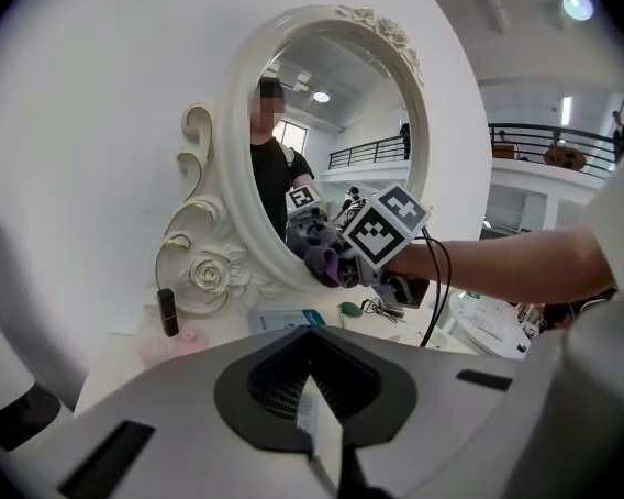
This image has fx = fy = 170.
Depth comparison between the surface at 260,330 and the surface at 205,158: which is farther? Probably the surface at 260,330.
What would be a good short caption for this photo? Wiping an ornate vanity mirror
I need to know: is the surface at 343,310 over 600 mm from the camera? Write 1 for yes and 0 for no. 0
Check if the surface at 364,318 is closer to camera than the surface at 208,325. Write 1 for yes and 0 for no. 0
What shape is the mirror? Oval
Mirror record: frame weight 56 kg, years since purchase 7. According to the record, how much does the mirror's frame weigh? The mirror's frame weighs 56 kg.
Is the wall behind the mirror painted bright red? No, it's white.
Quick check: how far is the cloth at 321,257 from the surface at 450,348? It comes to 562 mm.
